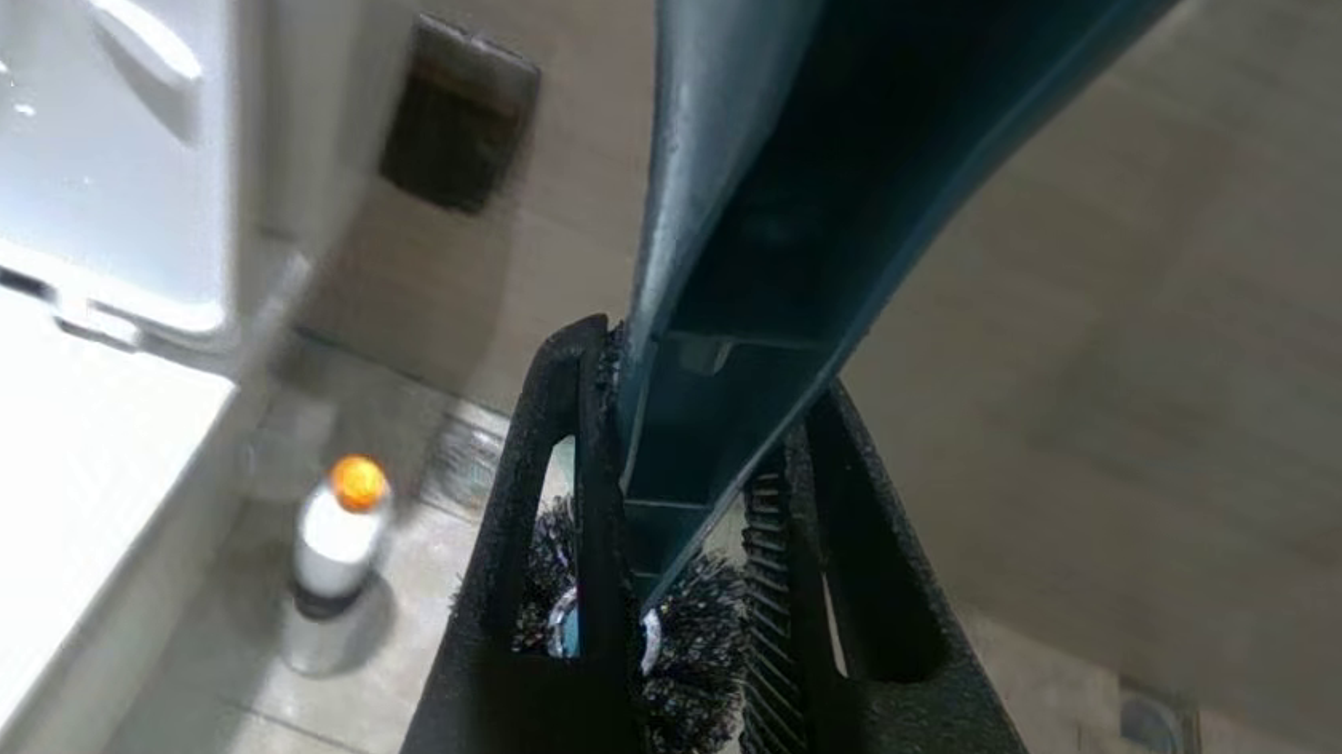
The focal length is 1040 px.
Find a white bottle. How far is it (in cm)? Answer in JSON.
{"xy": [342, 519], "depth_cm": 68.6}
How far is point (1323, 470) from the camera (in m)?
0.794
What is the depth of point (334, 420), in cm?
101.2
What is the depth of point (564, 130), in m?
0.755
